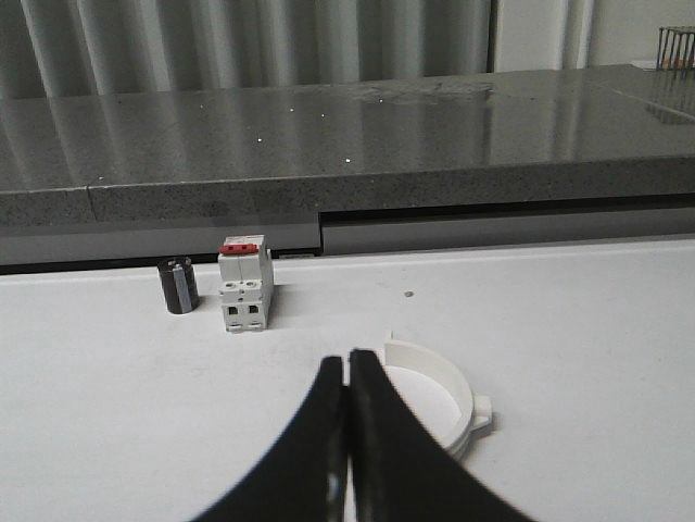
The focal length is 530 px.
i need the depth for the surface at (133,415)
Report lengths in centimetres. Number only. 38.3
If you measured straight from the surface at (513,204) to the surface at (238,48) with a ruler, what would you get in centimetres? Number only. 68.5
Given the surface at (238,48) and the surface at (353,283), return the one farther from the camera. surface at (238,48)
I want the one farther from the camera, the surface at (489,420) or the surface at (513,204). surface at (513,204)
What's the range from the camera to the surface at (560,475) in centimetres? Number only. 31.5
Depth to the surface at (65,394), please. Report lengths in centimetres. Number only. 40.9
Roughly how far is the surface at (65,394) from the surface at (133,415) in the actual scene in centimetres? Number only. 6.6
